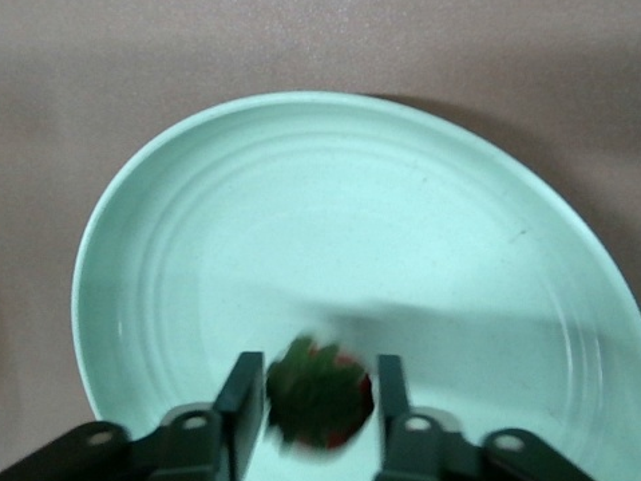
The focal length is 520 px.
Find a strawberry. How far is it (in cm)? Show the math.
Location: (317, 387)
Opposite edges: (279, 361), (355, 433)
Size in the image = √((355 - 279)² + (433 - 361)²) = 105 px
Physical size ≈ 3.0 cm
Depth = focal length × physical size / size in the image = 520 × 3.0 / 105 = 14.9 cm
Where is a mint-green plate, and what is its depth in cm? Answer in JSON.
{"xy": [353, 220], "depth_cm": 17.6}
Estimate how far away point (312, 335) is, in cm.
19.3
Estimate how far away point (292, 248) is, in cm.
18.6
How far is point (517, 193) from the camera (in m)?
0.14
